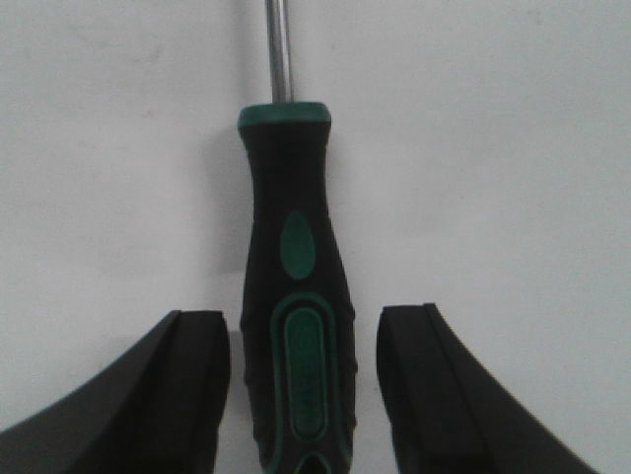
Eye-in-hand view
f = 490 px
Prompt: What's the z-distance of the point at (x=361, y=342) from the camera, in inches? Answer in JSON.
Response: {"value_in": 6.4}

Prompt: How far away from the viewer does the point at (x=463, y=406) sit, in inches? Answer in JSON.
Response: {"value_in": 3.0}

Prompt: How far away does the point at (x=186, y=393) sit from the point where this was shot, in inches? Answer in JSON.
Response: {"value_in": 3.4}

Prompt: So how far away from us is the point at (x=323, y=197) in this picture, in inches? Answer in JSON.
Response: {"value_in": 4.9}

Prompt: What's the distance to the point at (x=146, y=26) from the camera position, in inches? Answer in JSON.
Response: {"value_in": 5.6}

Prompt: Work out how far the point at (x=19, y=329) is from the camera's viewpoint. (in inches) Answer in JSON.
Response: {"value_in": 5.8}

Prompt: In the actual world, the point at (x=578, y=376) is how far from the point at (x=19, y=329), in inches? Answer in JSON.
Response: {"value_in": 7.3}

